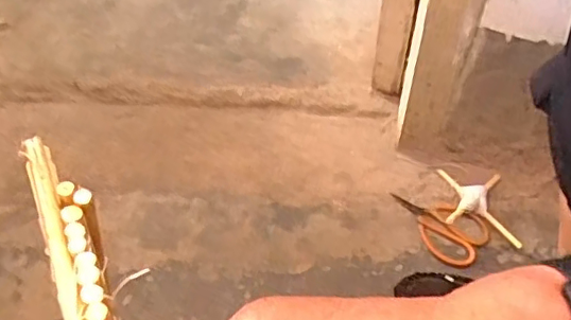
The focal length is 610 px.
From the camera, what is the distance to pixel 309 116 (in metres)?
0.837

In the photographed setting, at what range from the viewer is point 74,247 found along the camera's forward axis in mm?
270

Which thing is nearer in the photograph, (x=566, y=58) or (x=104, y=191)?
(x=566, y=58)

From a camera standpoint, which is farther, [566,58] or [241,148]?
[241,148]

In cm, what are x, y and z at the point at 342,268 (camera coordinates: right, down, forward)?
(6.7, 12.9, 72.0)

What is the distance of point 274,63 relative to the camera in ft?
2.940

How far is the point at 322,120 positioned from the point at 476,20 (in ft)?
0.891

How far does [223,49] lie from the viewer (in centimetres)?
91.2

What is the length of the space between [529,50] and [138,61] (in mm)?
544

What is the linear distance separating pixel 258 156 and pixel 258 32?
22.0cm

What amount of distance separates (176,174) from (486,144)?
398 mm

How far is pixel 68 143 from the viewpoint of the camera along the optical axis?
848mm

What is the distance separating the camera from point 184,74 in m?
0.886

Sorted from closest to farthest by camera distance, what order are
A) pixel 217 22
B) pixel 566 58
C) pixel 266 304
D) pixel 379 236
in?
1. pixel 266 304
2. pixel 566 58
3. pixel 379 236
4. pixel 217 22

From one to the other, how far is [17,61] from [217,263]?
1.550 feet

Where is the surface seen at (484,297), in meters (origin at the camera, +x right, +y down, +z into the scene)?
(0.075, 0.052, 0.230)

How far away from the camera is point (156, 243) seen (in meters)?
0.741

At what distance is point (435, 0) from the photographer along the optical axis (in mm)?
607

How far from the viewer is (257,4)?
979 mm

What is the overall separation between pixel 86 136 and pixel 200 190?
7.63 inches

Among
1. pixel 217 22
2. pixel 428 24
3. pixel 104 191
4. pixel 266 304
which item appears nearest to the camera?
pixel 266 304

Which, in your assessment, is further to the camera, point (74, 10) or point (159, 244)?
point (74, 10)

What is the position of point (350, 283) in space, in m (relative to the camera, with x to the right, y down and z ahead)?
(0.077, 0.145, 0.714)
